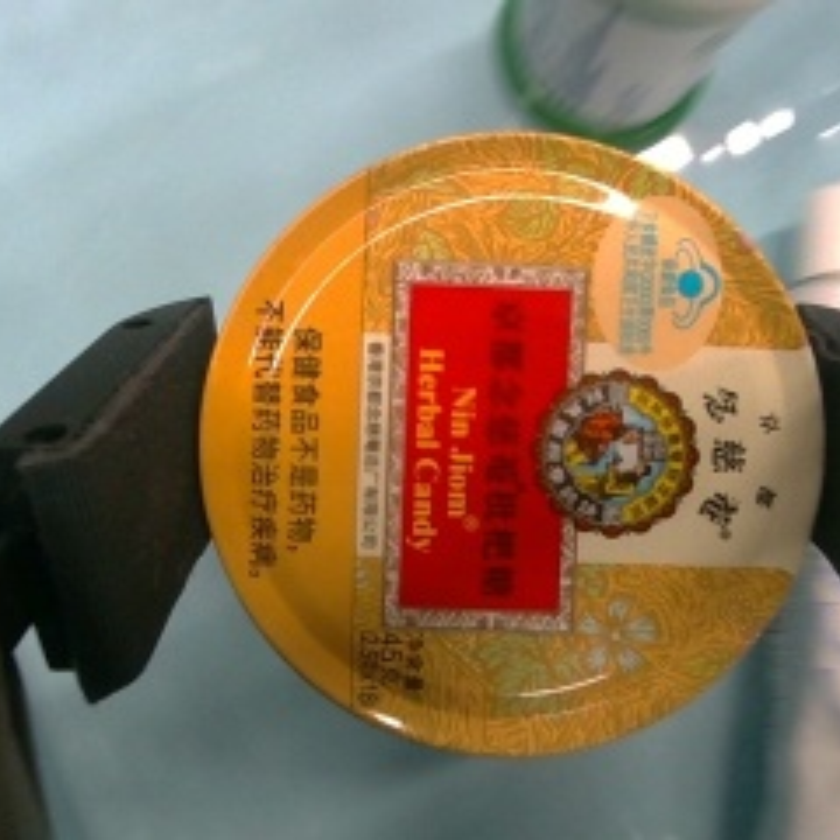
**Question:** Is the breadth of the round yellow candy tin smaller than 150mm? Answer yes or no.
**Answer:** Yes.

